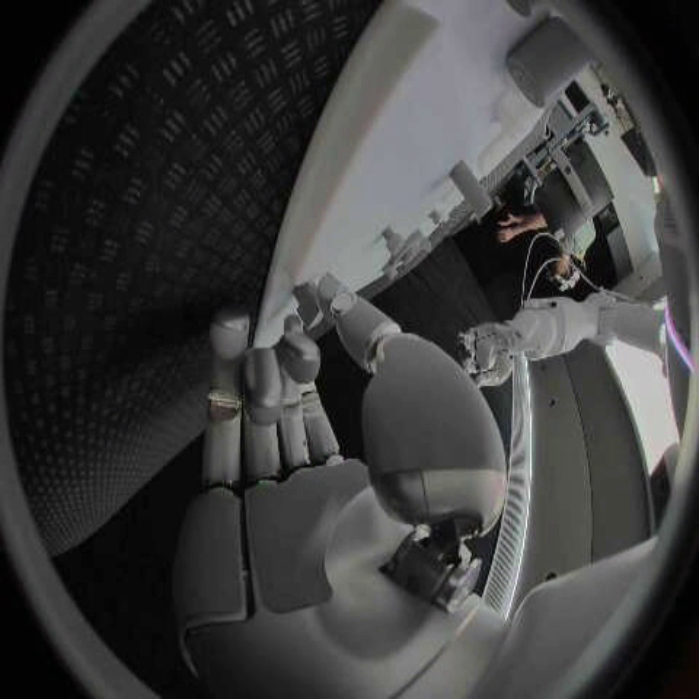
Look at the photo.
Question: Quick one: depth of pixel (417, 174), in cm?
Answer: 8.8 cm.

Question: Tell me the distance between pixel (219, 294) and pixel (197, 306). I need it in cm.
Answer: 1.2 cm.

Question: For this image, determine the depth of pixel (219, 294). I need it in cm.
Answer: 8.8 cm.

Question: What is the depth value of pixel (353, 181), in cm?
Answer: 6.3 cm.

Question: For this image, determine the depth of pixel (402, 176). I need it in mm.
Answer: 82 mm.

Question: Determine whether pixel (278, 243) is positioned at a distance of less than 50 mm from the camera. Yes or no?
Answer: No.

